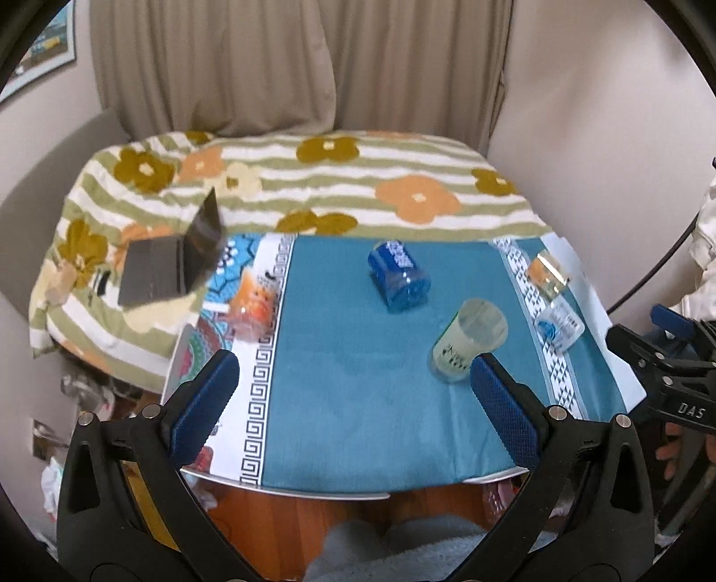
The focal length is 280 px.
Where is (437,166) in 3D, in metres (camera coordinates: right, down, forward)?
(0.341, -0.459, 1.067)

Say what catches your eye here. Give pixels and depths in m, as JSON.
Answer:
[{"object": "laptop", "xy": [175, 262], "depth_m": 0.698}, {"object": "blue tablecloth", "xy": [340, 358], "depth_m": 0.352}, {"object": "floral bedspread", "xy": [313, 179], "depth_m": 0.952}, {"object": "blue cup", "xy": [398, 276], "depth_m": 0.371}, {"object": "blue-and-white cup", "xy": [560, 325], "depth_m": 0.336}, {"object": "orange-print cup", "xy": [253, 300], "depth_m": 0.336}]

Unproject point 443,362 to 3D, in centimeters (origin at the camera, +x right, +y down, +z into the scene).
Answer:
(10.6, 10.6, 31.2)

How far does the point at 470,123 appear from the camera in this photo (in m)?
1.36

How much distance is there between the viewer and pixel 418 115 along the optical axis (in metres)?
1.33

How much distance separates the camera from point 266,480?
9.39 inches

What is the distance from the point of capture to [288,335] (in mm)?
370

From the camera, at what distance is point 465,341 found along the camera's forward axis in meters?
0.27

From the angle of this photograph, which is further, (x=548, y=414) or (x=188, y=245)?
(x=188, y=245)

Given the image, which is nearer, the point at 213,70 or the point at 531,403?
the point at 531,403

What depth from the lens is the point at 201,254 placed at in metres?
0.73

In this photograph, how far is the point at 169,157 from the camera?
1.02 metres

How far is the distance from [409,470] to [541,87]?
144.5 centimetres

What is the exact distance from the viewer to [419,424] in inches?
11.66

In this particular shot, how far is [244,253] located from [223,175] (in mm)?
708

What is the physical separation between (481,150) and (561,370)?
142.1 cm

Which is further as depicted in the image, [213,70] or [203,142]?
[203,142]

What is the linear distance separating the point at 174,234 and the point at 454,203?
3.192 feet
